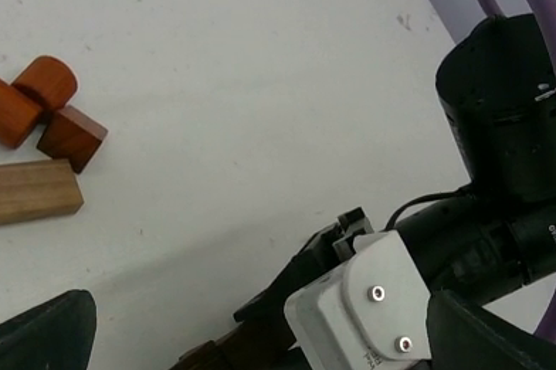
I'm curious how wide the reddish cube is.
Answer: about 3.0 cm
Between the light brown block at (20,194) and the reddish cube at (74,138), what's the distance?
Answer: about 4.6 cm
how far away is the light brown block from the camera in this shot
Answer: about 30.0 cm
